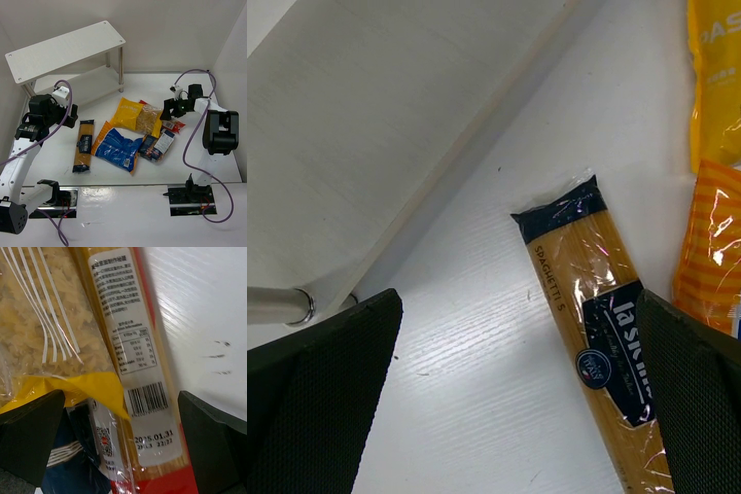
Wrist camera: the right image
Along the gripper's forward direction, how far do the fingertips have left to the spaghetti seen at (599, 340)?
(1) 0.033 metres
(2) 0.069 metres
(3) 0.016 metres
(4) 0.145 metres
(2)
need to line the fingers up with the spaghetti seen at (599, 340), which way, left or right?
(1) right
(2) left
(1)
